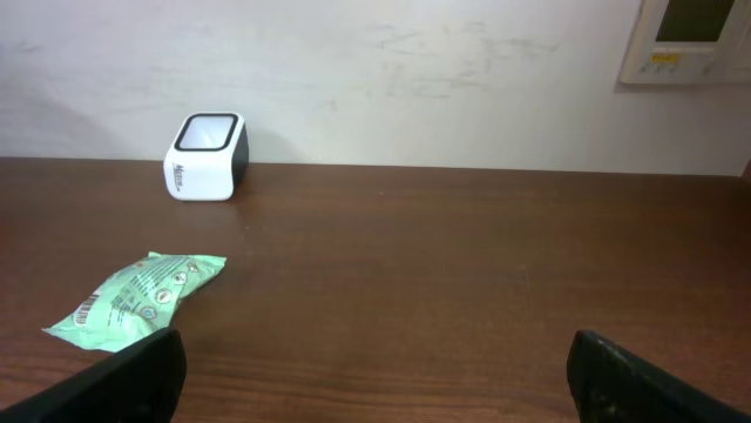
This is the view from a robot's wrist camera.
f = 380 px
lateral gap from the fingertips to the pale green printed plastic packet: left: 0.173 meters
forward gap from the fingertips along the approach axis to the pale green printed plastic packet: 0.142 meters
